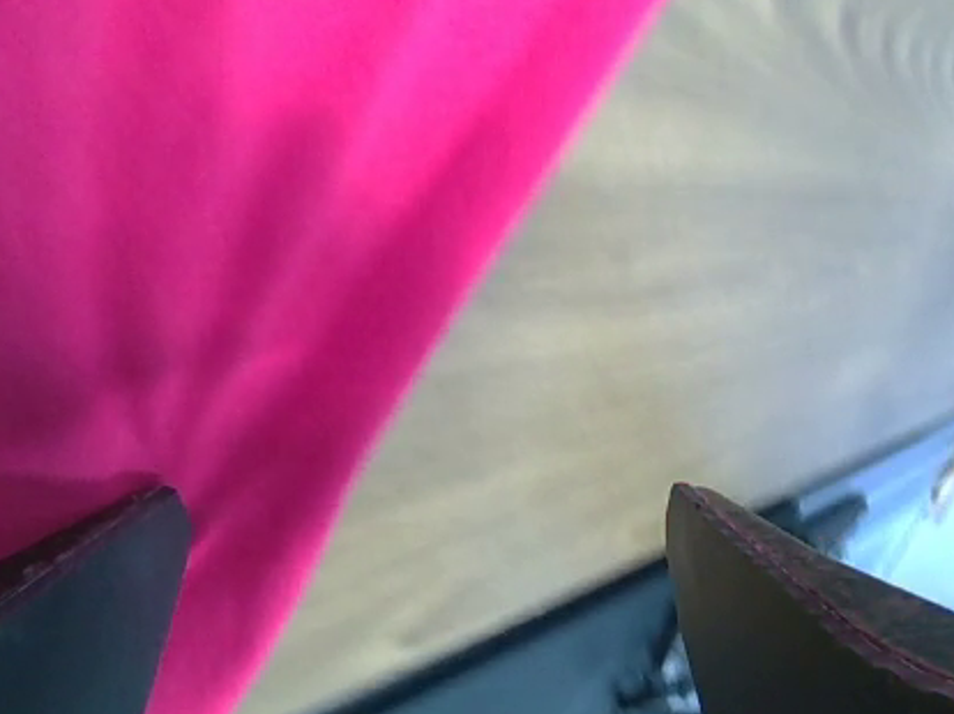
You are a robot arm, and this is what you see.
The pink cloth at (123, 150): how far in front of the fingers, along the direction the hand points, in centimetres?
1.6 cm

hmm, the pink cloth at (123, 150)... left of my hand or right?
Left

